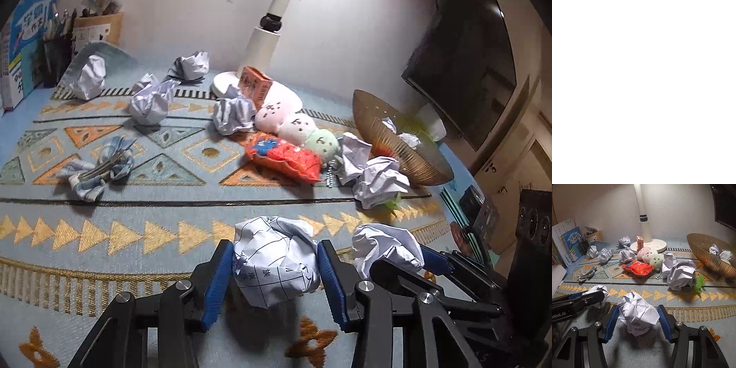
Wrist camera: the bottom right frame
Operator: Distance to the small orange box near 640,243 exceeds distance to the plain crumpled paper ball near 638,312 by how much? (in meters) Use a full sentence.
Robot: From the camera, the small orange box near 640,243 is more distant than the plain crumpled paper ball near 638,312 by 0.201 m.
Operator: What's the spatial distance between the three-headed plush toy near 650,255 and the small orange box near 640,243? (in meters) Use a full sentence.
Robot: The estimated distance from the small orange box near 640,243 to the three-headed plush toy near 650,255 is 0.086 m.
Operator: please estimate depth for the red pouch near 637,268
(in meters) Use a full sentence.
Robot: From where the picture was taken, the red pouch near 637,268 is about 0.214 m away.
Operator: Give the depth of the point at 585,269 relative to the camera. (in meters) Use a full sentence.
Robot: Looking through the camera, the point at 585,269 is about 0.312 m away.
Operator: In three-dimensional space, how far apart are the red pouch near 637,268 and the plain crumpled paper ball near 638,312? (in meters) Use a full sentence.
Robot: From the red pouch near 637,268 to the plain crumpled paper ball near 638,312 it is 0.134 m.
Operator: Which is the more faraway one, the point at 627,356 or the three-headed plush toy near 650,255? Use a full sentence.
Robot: Of the point at 627,356 and the three-headed plush toy near 650,255, the more remote from the camera is the three-headed plush toy near 650,255.
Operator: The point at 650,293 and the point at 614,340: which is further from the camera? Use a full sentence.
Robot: Between the point at 614,340 and the point at 650,293, the one that lies farther from the camera is the point at 650,293.
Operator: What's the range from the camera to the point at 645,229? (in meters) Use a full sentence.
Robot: In this image, the depth of the point at 645,229 is roughly 0.336 m.
